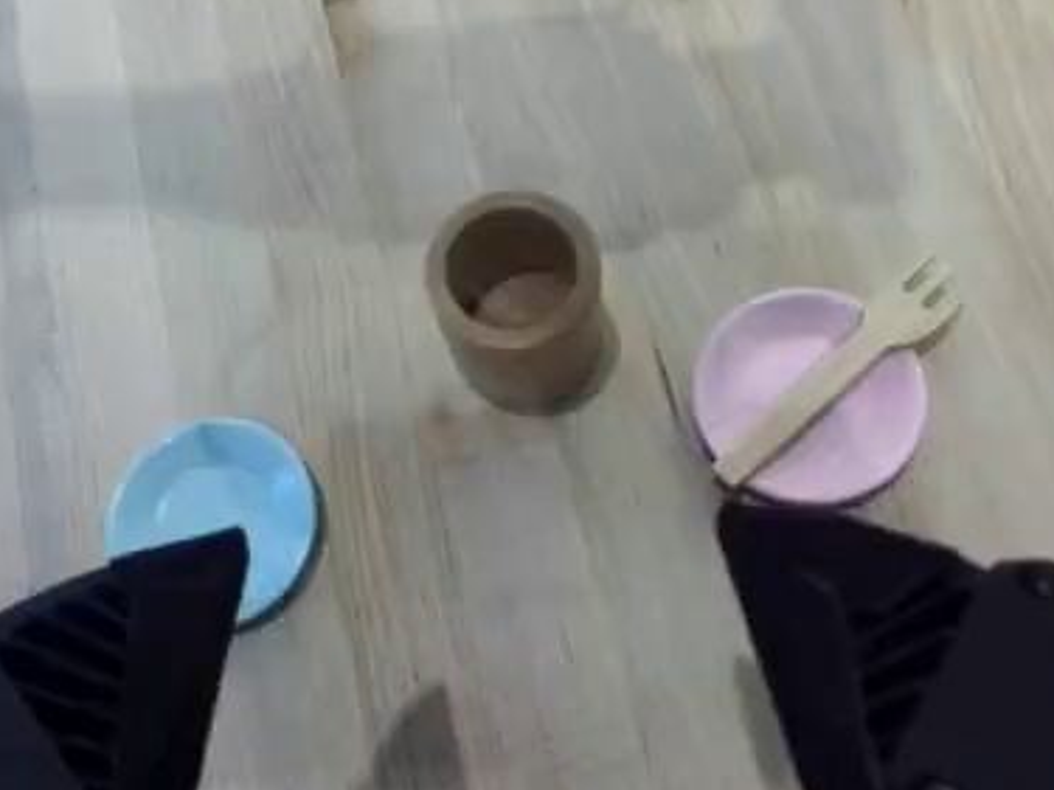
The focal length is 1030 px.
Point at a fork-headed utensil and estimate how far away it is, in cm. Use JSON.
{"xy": [844, 366], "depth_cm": 35.5}
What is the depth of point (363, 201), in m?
0.42
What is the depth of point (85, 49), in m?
0.46
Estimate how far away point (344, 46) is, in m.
0.44
